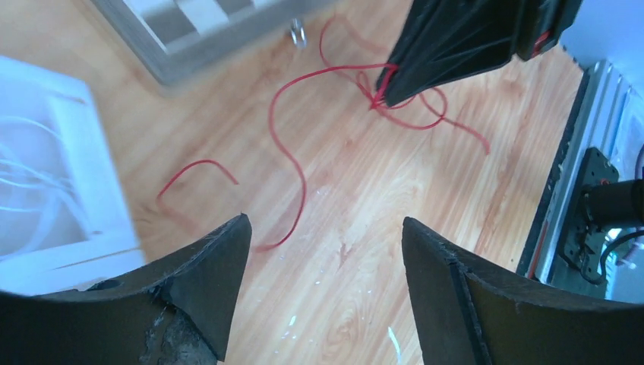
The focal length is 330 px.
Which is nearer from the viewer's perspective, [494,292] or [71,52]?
[494,292]

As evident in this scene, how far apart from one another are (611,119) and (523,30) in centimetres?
53.7

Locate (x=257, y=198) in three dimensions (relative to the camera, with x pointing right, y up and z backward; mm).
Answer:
(-61, -12, -288)

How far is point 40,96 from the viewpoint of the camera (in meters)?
0.20

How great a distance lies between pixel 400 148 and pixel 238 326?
9.37 inches

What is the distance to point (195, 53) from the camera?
26.6 cm

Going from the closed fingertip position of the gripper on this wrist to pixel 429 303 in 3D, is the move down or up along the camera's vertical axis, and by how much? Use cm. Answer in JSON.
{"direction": "down", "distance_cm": 2.2}

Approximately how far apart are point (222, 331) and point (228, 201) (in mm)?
176

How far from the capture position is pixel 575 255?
1.414 feet

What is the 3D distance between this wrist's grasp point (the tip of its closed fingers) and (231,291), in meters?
0.05

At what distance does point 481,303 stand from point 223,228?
89 mm

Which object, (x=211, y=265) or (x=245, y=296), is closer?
(x=211, y=265)

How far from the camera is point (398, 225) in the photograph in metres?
0.34

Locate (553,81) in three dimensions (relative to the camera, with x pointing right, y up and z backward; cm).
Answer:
(35.3, 16.3, -50.9)

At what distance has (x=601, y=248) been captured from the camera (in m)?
0.45

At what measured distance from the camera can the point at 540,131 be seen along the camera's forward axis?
47.2 cm

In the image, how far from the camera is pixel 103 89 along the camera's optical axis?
0.840 feet

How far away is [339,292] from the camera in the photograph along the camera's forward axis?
0.30 m

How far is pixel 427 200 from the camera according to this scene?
1.191 feet

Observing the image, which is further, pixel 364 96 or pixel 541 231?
pixel 541 231

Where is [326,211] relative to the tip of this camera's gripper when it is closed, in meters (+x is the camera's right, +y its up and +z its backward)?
(0.000, -0.007, -0.162)

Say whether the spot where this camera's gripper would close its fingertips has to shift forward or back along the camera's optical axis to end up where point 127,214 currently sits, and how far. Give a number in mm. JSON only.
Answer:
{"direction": "forward", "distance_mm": 68}

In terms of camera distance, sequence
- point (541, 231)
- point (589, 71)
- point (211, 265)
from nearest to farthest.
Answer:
point (211, 265), point (541, 231), point (589, 71)

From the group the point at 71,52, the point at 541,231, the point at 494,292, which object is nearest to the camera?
the point at 494,292

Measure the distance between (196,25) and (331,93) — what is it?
0.453 ft

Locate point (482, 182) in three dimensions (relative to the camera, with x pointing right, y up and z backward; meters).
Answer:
(0.191, 0.003, -0.404)

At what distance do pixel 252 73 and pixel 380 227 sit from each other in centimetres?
19.5
